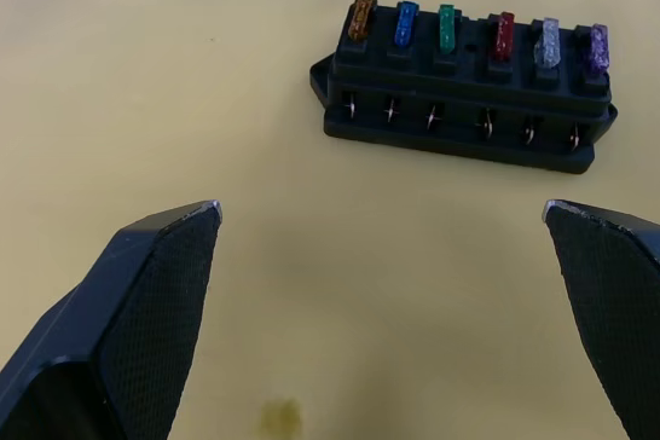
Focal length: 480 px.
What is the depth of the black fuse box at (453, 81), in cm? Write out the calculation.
Actual span ≈ 10.4 cm
Opposite edges: (318, 62), (612, 104)
Span in pixels = √((612 - 318)² + (104 - 62)²) = 297 px
Depth = focal length × actual span / span in pixels = 480 × 10.4 / 297 = 16.8 cm
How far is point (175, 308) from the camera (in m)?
0.076
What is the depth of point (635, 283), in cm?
7.1
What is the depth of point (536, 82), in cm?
15.1
